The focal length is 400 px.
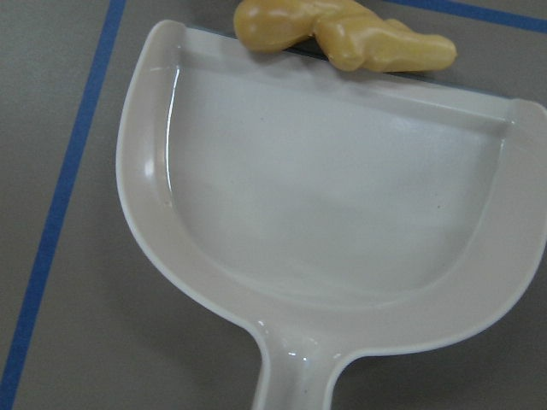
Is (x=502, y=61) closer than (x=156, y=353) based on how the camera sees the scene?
No

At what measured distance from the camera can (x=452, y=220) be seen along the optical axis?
0.786ft

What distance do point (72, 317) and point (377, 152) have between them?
7.98 inches

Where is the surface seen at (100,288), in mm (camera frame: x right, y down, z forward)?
(-99, 46, 227)

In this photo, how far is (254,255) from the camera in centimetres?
23.2

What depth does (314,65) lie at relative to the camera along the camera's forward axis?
0.821 ft

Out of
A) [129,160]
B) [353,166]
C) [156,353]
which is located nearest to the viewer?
[129,160]

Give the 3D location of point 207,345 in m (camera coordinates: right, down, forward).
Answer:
(-0.038, 0.078, 0.224)

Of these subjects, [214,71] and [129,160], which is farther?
[214,71]

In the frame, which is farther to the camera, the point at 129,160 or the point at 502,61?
the point at 502,61

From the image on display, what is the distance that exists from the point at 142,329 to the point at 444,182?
0.651 ft

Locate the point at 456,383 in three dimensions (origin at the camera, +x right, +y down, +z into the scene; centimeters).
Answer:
(10.4, 10.0, 22.6)

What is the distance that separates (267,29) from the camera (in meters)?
0.232

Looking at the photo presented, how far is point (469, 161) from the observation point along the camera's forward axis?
24.6 centimetres

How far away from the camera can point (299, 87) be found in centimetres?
24.9

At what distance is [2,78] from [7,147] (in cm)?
4.5

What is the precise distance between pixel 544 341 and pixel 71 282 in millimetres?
276

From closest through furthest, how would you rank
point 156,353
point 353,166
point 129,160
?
point 129,160 → point 156,353 → point 353,166

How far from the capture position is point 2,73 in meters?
0.245

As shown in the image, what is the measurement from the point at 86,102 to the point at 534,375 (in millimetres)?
311

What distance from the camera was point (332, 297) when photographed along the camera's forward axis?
229 mm

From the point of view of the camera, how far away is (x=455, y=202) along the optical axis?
24.1cm

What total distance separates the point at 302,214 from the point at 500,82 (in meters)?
0.156
